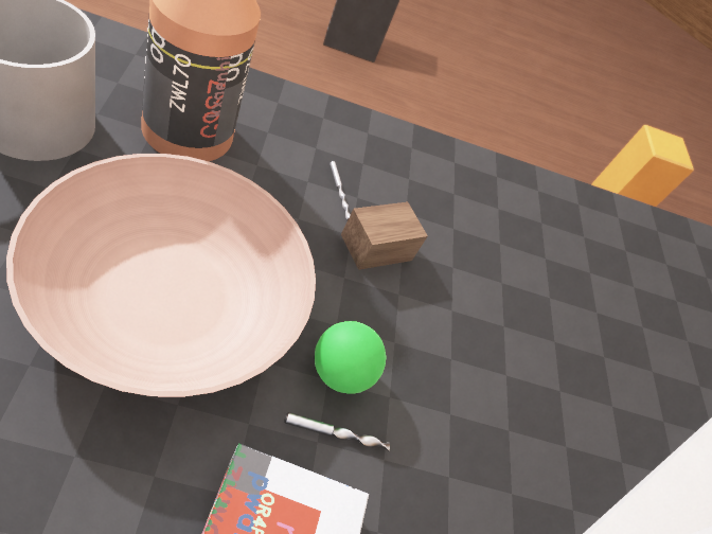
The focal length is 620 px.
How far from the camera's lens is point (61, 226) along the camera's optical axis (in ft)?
1.172

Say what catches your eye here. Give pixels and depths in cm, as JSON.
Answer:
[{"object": "ball", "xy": [350, 357], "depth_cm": 34.9}, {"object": "block", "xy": [383, 234], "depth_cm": 42.9}]

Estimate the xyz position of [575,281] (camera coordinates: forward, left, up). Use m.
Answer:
(0.510, -0.178, -0.012)

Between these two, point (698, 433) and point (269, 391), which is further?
point (698, 433)

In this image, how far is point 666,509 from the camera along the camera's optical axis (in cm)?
39.1

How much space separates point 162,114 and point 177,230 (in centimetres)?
8.4

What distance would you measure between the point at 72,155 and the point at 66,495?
23.3 cm

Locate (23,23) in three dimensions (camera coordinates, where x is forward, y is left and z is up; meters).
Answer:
(0.404, 0.223, 0.163)

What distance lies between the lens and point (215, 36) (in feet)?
1.220

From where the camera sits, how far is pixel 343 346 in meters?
0.351

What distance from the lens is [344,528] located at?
0.303m

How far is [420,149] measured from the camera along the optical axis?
0.548 metres

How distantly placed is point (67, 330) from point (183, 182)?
124 millimetres

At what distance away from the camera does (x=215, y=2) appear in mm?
365

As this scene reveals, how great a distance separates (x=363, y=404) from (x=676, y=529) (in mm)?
203

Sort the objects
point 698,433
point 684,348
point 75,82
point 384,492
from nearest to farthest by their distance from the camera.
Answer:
point 384,492, point 75,82, point 698,433, point 684,348

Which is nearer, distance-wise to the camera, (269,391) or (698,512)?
(269,391)

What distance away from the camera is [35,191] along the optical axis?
1.287 ft
